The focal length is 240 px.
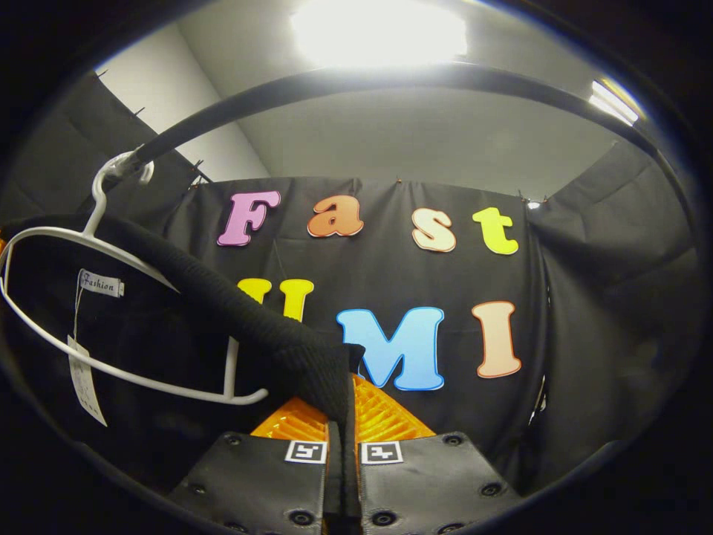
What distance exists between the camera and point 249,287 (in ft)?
2.634

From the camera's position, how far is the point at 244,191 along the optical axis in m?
1.040

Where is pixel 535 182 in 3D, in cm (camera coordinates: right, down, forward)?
(200.6, -107.6, 193.9)

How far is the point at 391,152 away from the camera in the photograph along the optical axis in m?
2.042

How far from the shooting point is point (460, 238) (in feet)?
2.921

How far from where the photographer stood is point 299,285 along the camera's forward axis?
812mm

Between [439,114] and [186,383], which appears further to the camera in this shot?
[439,114]

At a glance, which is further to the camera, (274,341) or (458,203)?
(458,203)

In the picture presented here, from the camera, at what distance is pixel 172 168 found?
87.5 centimetres

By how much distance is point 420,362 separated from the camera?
675mm

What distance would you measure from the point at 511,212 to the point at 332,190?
0.871 metres

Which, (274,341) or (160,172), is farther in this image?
(160,172)

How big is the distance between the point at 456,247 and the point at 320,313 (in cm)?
58.0

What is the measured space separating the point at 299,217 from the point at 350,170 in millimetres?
1616

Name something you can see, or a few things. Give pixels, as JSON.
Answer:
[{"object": "white hanger", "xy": [116, 370]}]

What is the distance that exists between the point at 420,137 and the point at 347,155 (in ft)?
2.400

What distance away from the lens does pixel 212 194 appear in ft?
3.352

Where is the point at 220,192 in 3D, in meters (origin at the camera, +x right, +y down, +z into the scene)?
(-0.697, -0.449, 1.034)
